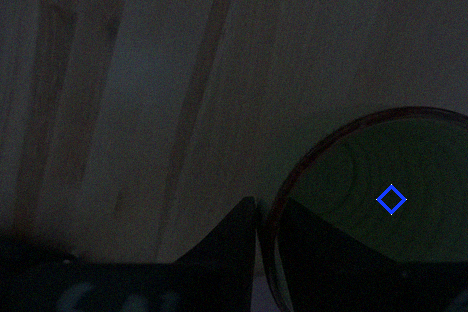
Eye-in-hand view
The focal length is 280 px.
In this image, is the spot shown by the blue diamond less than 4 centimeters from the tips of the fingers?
no
